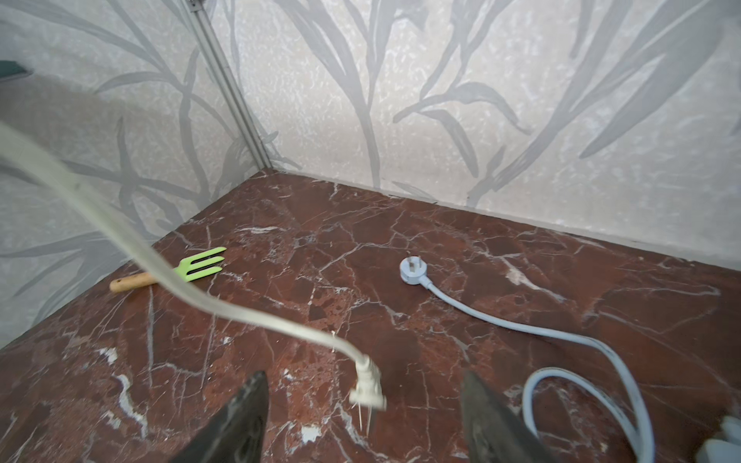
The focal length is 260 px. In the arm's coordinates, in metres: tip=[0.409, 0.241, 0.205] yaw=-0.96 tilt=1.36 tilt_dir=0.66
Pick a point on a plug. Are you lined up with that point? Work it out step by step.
Plug: at (367, 391)
Spot straight below the gripper: below the picture
Offset right in the picture ≈ -0.035 m
Offset up in the picture ≈ 0.072 m
Picture right, in the arm's axes = (cos(yaw), sin(yaw)) = (cos(-0.96), sin(-0.96)) = (0.574, -0.819)
Picture up, in the arm's axes = (-sin(yaw), cos(yaw)) = (0.819, 0.574)
Move = offset right * picture right + offset up * picture up = -0.035 * (0.574, -0.819) + 0.072 * (0.819, 0.574) = (0.039, 0.070) m
Target = tip + move = (0.409, 0.241) + (0.039, 0.070) = (0.448, 0.311) m
Distance to move = sqrt(0.039^2 + 0.070^2) = 0.080 m
Lined up (within 0.02 m)? 0.080 >= 0.02, so no
